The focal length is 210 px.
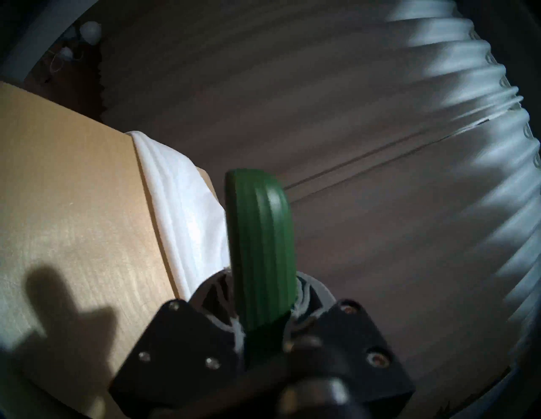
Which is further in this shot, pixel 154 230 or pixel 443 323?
pixel 443 323

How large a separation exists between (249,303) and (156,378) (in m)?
0.04

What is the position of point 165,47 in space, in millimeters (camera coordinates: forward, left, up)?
(1093, 626, 990)

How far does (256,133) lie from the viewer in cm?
103.6

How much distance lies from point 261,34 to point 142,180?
1260 millimetres

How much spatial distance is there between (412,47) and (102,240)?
1.60 m

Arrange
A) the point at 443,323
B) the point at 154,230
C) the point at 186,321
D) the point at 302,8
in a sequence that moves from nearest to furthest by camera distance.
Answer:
the point at 186,321 → the point at 154,230 → the point at 443,323 → the point at 302,8

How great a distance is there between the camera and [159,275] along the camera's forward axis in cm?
20.3

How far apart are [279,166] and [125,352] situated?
0.96 m

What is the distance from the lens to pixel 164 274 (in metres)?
0.21

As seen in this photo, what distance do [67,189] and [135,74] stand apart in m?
1.43

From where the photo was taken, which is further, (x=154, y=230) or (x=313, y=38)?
(x=313, y=38)

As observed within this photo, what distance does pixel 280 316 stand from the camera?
0.256ft

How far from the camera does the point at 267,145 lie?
103.0cm

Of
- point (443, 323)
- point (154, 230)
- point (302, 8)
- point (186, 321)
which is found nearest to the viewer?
point (186, 321)

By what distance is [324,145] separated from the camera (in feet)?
3.28

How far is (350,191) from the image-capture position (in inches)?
39.57

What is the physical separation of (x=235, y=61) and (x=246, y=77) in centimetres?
12.8

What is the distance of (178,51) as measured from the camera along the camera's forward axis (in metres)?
1.09

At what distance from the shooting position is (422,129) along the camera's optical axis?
3.112 feet

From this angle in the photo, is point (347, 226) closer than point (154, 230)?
No

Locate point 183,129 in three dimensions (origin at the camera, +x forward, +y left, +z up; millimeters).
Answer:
(1071, 454, 426)

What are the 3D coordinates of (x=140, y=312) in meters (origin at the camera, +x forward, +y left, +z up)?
(0.162, 0.109, -0.090)
